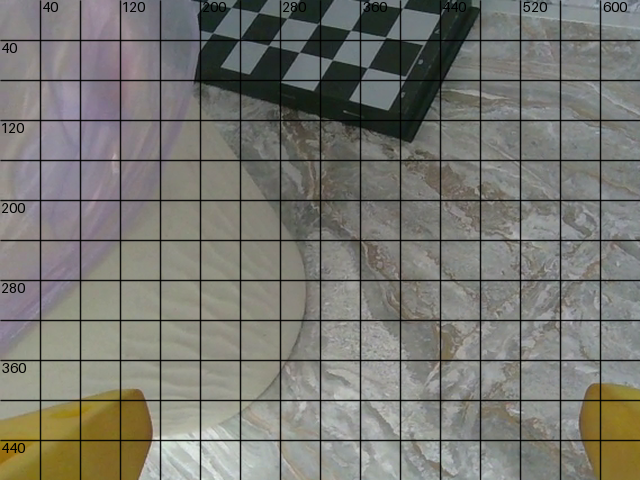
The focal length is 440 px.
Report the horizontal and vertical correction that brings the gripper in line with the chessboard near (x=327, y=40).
Left by 3.3 cm / up by 6.9 cm
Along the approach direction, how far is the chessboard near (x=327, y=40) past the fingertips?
About 41.7 cm
